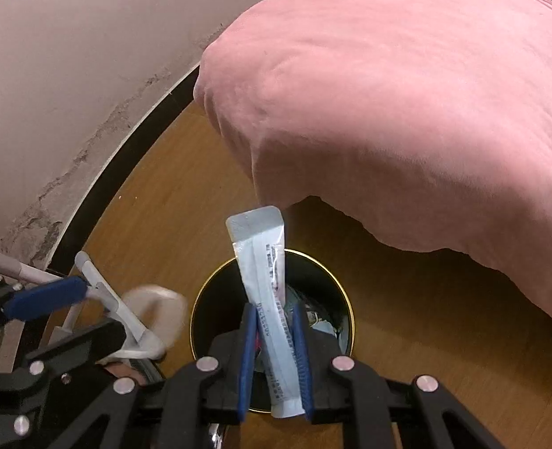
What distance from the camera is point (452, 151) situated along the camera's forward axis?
0.217 meters

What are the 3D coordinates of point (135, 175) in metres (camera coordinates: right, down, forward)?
(-0.516, -0.187, 0.899)

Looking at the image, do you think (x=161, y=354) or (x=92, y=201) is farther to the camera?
(x=92, y=201)

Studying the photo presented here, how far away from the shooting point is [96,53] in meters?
0.581

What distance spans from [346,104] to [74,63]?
812 mm

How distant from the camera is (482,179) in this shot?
208 millimetres

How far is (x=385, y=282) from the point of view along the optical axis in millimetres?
570

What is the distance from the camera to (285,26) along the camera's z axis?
354 millimetres

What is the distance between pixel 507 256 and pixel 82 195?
1127 mm

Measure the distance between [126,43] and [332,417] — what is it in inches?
40.15

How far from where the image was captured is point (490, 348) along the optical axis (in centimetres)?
43.9

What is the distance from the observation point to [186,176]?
2.713 ft

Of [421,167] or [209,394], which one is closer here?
[209,394]

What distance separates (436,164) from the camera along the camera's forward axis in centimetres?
22.8

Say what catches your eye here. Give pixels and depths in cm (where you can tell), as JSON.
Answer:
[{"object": "long pale blue sachet", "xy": [269, 293], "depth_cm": 12.3}, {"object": "blurred white ring", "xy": [160, 311]}, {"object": "bin", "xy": [203, 306], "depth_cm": 40.2}]

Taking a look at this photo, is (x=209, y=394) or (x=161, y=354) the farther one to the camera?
(x=161, y=354)

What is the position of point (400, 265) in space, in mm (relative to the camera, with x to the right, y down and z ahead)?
(287, 90, 576)

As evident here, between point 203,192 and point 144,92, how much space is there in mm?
471
